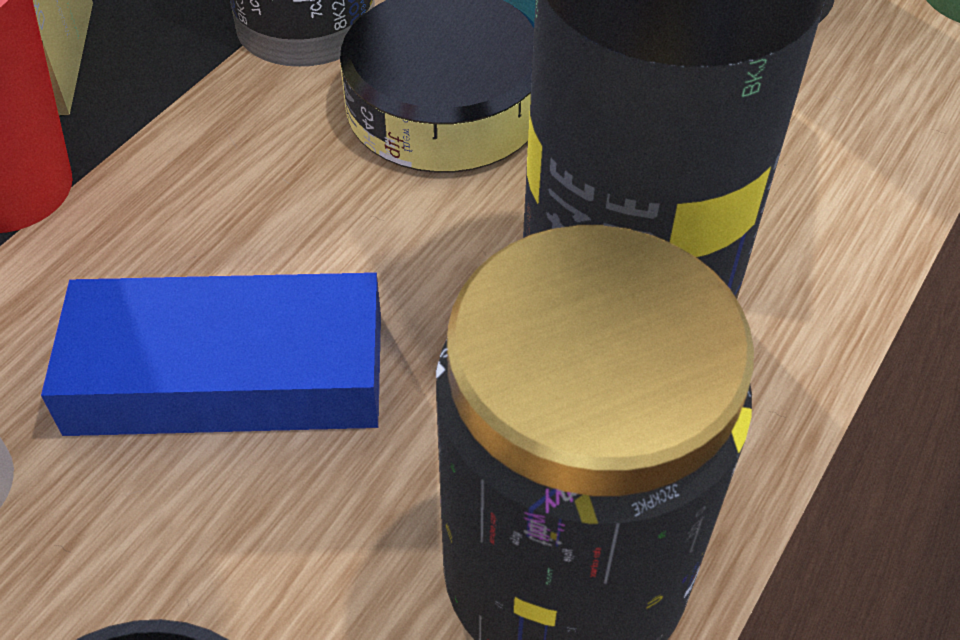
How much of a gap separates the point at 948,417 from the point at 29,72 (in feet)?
4.21

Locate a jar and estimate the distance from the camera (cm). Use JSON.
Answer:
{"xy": [587, 434], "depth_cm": 24.4}

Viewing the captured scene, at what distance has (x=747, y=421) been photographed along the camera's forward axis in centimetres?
27.0

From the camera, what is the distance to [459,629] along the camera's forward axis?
1.136ft

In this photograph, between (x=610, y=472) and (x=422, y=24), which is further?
(x=422, y=24)

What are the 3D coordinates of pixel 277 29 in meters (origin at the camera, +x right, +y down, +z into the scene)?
(-0.088, -0.126, 0.493)

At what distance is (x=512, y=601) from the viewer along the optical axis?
11.72 inches

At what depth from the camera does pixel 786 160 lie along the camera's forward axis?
18.62 inches

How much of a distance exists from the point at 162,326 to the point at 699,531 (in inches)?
7.89

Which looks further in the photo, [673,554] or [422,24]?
[422,24]

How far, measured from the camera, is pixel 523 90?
17.71 inches

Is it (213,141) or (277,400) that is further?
(213,141)

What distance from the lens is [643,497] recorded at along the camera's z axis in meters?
0.25

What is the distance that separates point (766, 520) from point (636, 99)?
0.508ft

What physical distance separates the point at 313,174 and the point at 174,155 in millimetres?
60

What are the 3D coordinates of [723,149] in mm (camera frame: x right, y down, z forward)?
(65, -45, 303)

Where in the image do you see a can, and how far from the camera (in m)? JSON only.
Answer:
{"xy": [439, 82], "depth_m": 0.449}

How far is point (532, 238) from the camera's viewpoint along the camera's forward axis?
0.28 m

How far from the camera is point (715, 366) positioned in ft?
0.84
